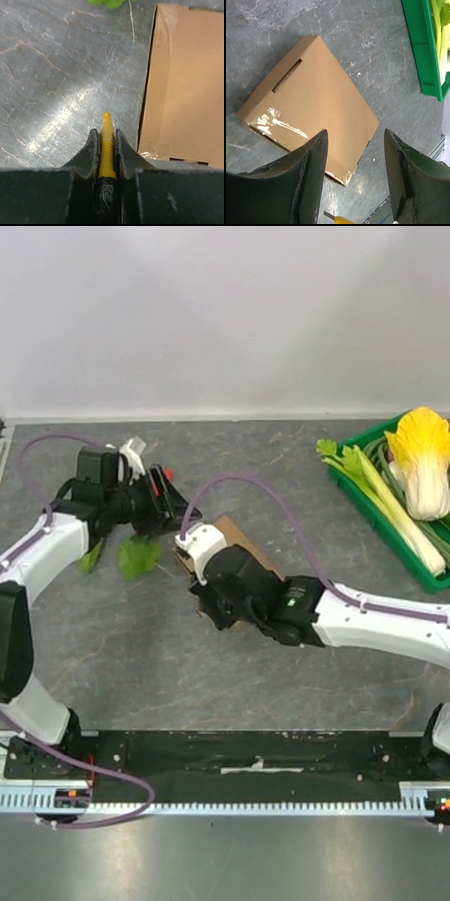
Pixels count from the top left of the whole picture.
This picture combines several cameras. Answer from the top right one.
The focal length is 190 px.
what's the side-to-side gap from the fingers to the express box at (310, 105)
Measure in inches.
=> left: 2.3in
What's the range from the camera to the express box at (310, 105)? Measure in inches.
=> around 9.2in
